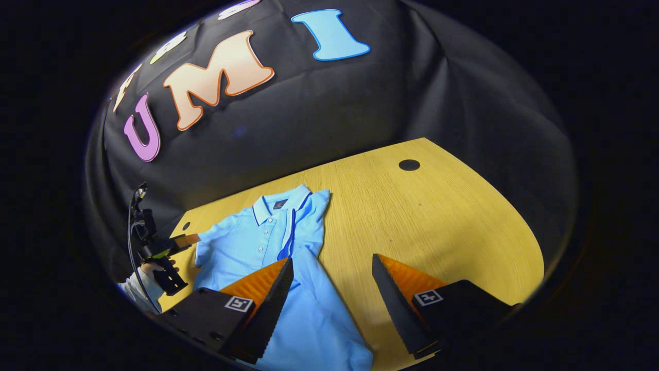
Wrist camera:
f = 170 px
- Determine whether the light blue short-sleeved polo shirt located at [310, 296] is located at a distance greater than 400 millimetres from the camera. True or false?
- False.
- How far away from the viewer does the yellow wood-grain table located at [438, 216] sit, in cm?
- 23.8 centimetres.
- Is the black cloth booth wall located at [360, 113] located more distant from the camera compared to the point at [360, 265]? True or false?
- True.
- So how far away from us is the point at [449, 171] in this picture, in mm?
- 310 millimetres.
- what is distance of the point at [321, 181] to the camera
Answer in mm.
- 441 millimetres.
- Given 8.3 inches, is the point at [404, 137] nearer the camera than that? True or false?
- False.
